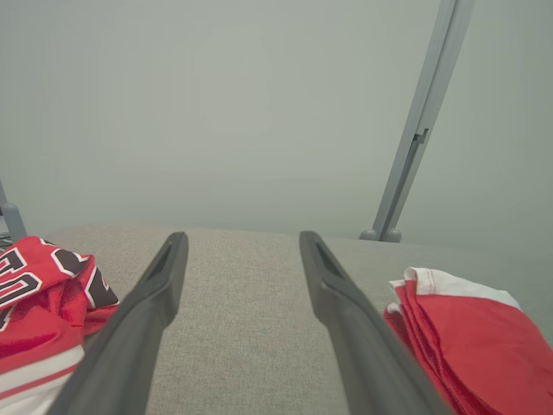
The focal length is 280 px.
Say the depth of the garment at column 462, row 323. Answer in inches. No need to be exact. 9 in
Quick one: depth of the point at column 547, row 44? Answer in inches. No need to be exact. 24 in
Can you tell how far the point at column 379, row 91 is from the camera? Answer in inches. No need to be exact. 25 in
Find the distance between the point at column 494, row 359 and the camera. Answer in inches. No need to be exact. 8 in
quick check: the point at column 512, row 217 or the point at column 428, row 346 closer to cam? the point at column 428, row 346
